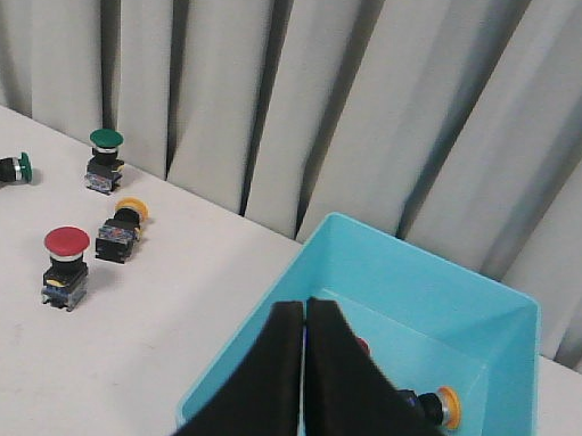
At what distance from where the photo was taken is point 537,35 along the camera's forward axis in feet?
1.592

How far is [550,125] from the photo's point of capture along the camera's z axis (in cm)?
54.2

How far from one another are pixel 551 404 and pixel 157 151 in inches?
22.03

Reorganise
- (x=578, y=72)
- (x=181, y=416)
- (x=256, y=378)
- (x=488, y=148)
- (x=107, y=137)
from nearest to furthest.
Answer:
(x=256, y=378) → (x=181, y=416) → (x=578, y=72) → (x=488, y=148) → (x=107, y=137)

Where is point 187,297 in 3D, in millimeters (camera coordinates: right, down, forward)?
(-110, 85, 601)

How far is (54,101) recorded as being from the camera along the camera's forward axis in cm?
79.0

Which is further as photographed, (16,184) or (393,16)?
(16,184)

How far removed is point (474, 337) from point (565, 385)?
11.8 cm

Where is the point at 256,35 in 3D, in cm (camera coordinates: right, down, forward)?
(-3.7, -19.8, 60.9)

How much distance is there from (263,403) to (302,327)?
2.5 cm

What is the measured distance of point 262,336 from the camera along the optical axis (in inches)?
3.76

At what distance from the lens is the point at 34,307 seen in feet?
1.785

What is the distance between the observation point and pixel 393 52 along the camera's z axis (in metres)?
0.541

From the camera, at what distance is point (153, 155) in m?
0.762

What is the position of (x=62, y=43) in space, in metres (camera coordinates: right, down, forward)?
(-0.293, -0.224, 0.727)

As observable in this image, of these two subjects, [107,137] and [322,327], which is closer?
[322,327]

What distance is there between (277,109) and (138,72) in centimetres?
19.0

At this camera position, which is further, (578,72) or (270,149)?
(270,149)

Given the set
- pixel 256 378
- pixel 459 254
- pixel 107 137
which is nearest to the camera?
pixel 256 378

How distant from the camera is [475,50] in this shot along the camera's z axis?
21.06 inches

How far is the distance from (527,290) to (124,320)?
0.431 meters

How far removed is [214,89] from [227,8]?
96 millimetres

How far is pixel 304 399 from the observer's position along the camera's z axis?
0.333 feet
